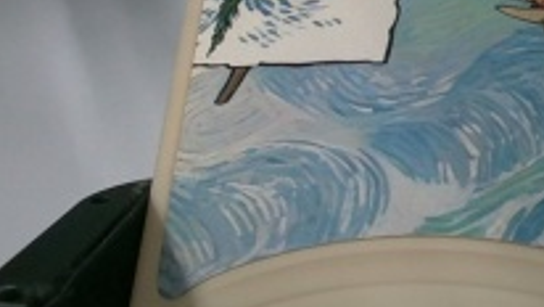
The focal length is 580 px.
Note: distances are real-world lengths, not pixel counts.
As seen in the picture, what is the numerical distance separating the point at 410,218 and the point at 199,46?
0.041 metres

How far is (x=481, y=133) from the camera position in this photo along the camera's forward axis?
0.236 ft

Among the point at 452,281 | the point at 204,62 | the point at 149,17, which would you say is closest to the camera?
the point at 452,281

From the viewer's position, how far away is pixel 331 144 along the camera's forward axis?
0.249ft

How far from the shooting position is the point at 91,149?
22.6 cm

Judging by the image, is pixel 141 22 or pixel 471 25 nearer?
pixel 471 25

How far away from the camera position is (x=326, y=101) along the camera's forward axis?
79 millimetres

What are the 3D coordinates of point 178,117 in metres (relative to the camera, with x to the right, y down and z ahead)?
(-0.013, -0.005, 0.084)

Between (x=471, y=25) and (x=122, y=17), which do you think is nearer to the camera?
(x=471, y=25)

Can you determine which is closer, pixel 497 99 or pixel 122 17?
pixel 497 99

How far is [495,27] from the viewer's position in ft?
0.257

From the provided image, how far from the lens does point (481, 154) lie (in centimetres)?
7.1

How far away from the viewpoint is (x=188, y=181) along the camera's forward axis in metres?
0.079

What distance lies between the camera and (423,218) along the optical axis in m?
0.069

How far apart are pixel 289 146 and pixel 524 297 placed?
35mm

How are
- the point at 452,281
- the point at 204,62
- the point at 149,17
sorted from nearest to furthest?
the point at 452,281, the point at 204,62, the point at 149,17

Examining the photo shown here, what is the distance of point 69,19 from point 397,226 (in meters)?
0.223

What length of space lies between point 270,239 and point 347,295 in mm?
12

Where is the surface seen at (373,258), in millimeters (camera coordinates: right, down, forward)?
(12, 13, 68)

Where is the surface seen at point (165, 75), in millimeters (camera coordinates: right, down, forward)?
(-40, -30, 229)

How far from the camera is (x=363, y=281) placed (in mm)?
67

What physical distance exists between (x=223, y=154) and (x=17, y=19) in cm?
22.4

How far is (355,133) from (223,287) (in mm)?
26
